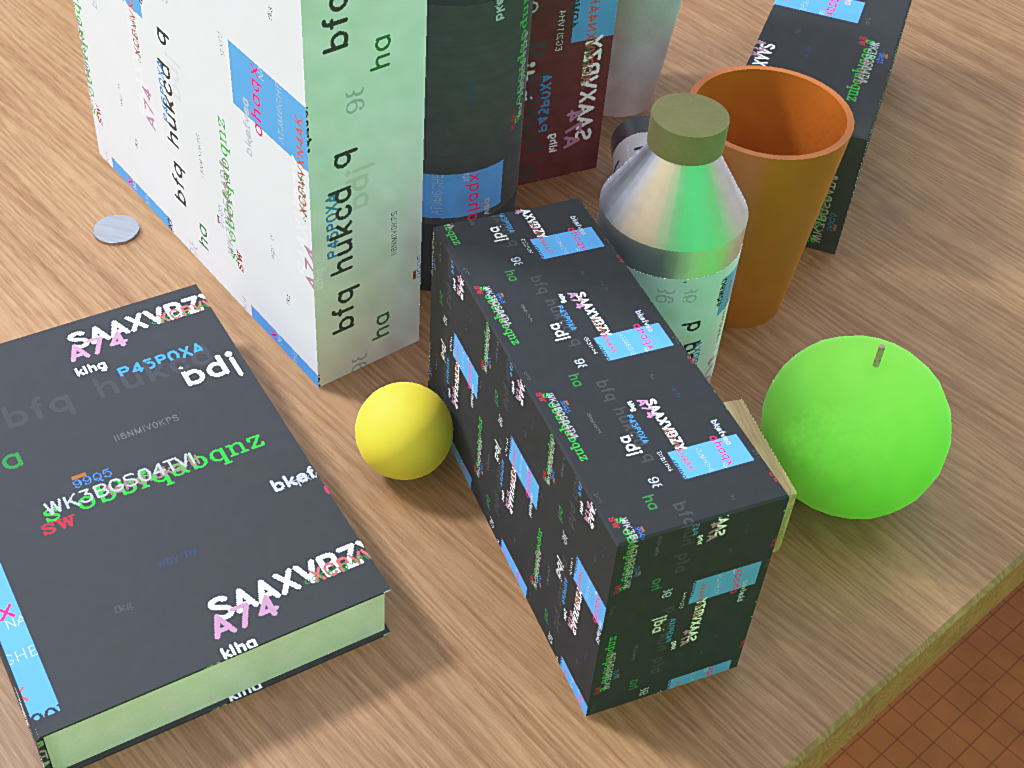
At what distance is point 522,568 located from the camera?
1.742ft

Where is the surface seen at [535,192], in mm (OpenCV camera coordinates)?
(12, -99, 721)

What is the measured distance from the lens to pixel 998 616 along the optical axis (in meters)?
1.481

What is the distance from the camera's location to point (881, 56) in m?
0.704

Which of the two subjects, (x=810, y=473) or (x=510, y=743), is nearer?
(x=510, y=743)

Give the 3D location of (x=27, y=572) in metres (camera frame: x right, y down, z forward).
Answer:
(-0.172, 0.067, 0.497)

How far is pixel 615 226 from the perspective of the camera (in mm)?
547

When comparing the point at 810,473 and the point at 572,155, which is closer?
the point at 810,473

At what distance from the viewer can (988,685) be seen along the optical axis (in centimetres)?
141.8

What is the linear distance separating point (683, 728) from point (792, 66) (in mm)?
348

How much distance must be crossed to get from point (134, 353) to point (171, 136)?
11.0 cm

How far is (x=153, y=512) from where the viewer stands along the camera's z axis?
0.520 metres

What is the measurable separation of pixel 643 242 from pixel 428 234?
0.132 m

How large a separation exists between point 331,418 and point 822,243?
26.7 centimetres

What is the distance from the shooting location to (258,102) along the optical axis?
0.539 metres

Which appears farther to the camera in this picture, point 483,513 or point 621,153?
point 621,153

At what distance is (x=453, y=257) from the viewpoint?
526 millimetres
